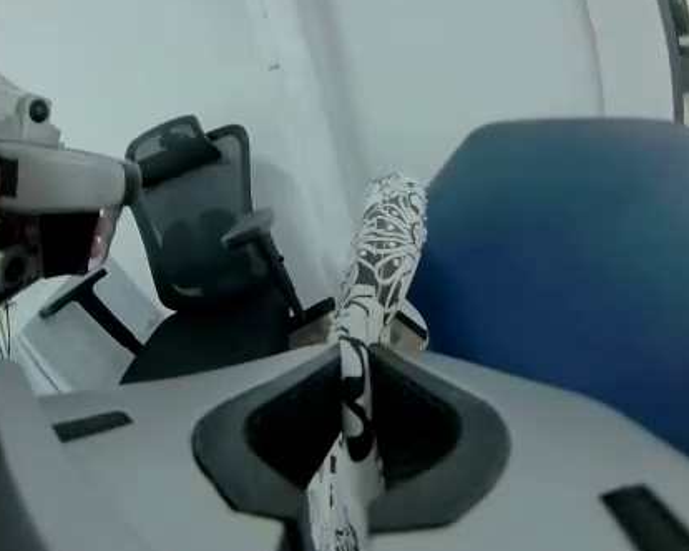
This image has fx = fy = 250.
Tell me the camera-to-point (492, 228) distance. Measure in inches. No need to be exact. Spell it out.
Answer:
ten inches
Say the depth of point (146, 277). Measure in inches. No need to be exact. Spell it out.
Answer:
thirty-seven inches
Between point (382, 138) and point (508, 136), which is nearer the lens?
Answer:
point (508, 136)
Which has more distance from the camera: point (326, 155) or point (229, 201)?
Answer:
point (229, 201)
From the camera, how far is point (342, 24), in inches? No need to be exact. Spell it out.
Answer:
twenty inches
